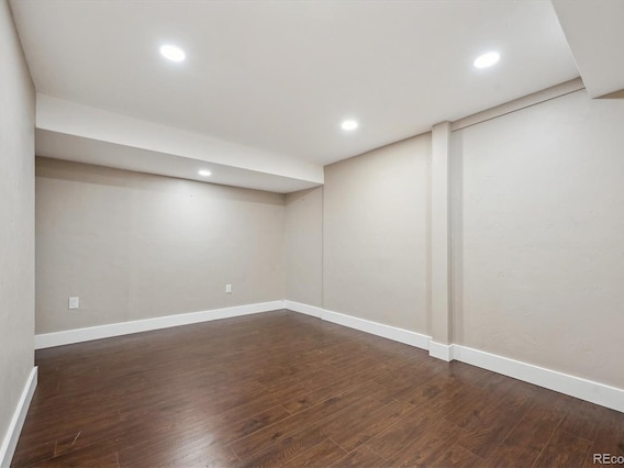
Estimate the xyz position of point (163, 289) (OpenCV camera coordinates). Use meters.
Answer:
(-2.16, 0.80, 4.31)

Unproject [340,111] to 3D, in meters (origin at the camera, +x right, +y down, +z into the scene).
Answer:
(0.28, -1.22, 2.95)

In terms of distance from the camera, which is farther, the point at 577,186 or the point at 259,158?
the point at 259,158

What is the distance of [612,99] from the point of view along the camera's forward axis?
2.26 m

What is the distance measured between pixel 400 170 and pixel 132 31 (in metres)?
2.97

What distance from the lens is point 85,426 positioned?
6.43 feet

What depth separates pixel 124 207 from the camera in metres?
4.03

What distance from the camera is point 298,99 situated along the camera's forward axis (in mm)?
2715

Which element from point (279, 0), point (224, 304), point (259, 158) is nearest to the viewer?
point (279, 0)

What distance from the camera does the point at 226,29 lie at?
6.06 feet

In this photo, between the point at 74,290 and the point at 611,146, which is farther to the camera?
the point at 74,290

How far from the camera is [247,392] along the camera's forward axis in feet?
7.94

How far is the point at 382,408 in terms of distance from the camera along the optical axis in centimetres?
220

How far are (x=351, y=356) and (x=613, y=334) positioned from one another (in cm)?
217

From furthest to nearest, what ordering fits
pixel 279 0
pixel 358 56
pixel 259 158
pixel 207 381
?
pixel 259 158 → pixel 207 381 → pixel 358 56 → pixel 279 0

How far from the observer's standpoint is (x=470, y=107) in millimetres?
2857

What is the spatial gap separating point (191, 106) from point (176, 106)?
0.48 ft

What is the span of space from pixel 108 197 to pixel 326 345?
11.2 feet

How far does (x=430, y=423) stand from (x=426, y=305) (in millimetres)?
1569

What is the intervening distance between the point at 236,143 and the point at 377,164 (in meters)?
1.89

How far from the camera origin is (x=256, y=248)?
17.6 ft

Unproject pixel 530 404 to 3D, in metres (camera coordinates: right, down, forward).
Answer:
(1.66, 1.30, 2.26)

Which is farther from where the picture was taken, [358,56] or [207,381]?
[207,381]
